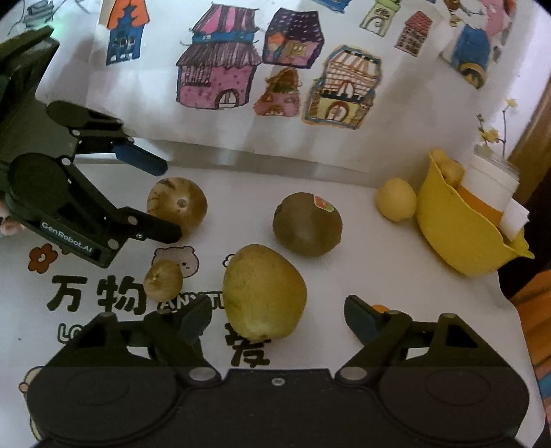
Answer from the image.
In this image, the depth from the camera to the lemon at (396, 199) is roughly 30.6 centimeters.
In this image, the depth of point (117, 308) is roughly 15.3 centimeters.
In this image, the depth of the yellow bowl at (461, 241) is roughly 25.7 centimeters.
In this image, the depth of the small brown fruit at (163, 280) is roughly 15.7 centimeters.
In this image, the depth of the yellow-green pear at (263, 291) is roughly 14.7 centimeters.
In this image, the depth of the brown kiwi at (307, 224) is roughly 21.3 centimeters.
